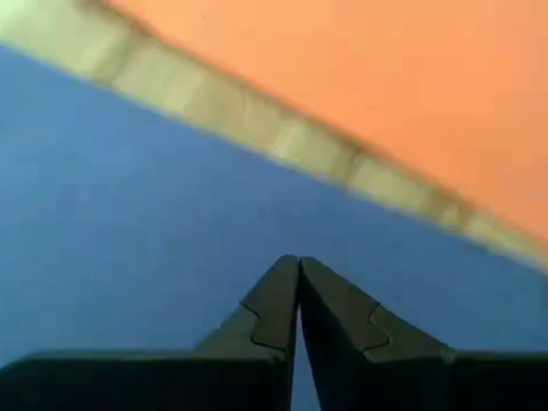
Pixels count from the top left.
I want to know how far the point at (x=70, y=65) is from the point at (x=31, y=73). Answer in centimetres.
About 1.7 cm.
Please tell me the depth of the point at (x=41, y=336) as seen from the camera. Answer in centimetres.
About 13.6 cm.
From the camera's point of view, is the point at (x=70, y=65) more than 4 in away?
Yes.
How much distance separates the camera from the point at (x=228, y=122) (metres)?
About 0.169 m.
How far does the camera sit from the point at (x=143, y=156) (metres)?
About 0.160 m.
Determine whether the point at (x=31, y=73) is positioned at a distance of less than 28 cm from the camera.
Yes.
